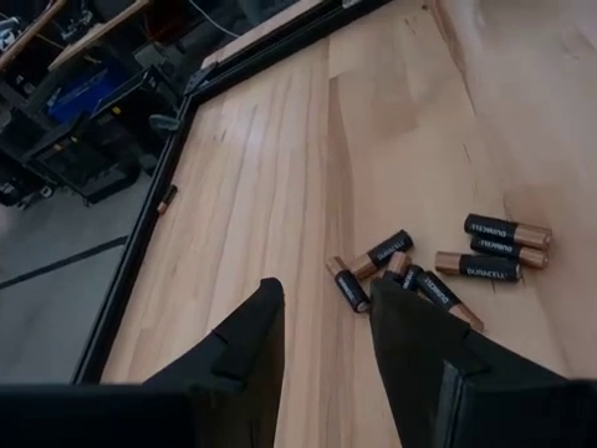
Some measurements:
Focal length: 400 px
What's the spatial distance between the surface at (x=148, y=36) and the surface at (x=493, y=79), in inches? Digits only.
136.8

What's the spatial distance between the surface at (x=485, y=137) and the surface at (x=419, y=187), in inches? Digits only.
2.5

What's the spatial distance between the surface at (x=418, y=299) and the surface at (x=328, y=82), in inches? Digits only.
17.7

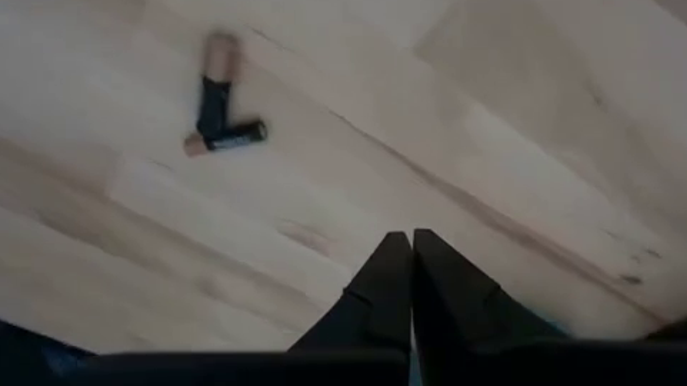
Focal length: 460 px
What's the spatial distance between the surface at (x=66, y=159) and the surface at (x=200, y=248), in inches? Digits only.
3.6

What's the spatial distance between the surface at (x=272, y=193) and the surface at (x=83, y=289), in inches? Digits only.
7.3

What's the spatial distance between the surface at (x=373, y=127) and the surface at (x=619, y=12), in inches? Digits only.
4.5

